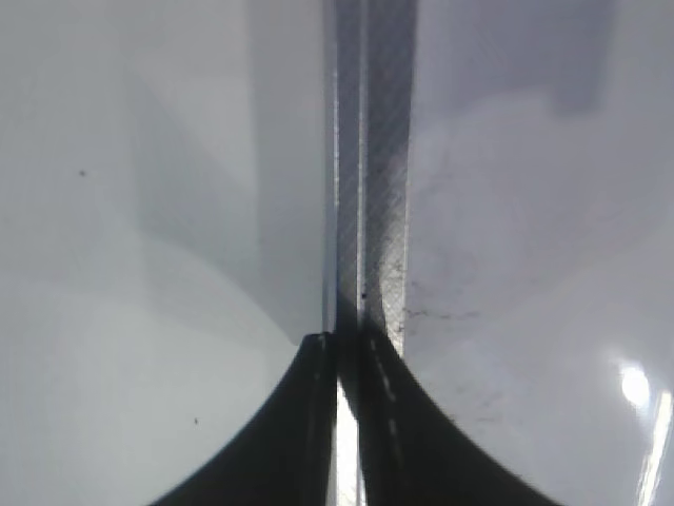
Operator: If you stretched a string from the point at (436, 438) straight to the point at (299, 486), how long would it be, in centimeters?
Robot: 2.3 cm
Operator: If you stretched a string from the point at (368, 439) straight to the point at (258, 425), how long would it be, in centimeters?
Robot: 2.5 cm
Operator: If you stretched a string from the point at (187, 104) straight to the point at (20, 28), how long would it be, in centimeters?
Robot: 3.3 cm
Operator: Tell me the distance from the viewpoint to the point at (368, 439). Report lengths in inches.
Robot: 3.8 in
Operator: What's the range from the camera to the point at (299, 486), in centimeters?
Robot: 6.5 cm
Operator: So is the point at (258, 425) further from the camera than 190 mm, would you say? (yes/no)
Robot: no
